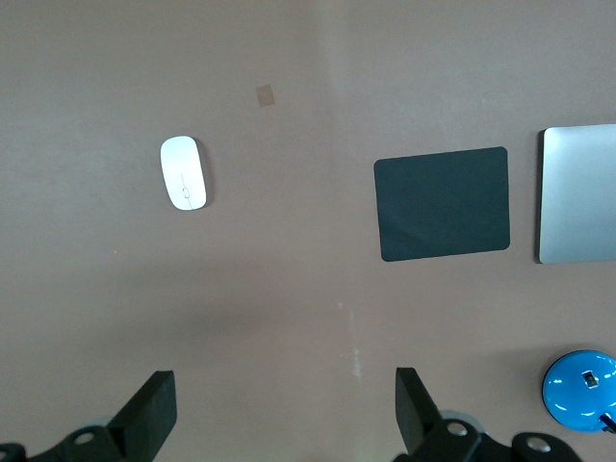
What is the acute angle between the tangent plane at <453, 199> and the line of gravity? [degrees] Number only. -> 90
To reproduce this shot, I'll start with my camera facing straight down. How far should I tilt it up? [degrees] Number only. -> 9
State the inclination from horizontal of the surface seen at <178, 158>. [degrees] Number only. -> 2
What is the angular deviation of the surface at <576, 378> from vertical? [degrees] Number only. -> 85
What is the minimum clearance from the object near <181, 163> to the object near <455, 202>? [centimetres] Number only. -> 26
